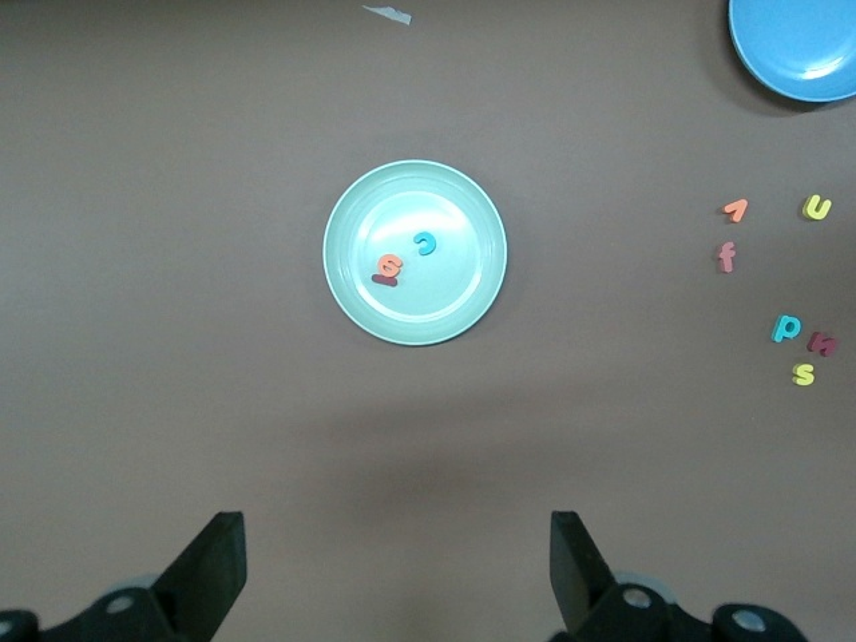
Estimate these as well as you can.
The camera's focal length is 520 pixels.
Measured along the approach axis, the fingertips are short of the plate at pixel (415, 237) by 42.1cm.
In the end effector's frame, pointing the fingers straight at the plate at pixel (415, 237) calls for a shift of 0.9cm to the left and 12.5cm up.
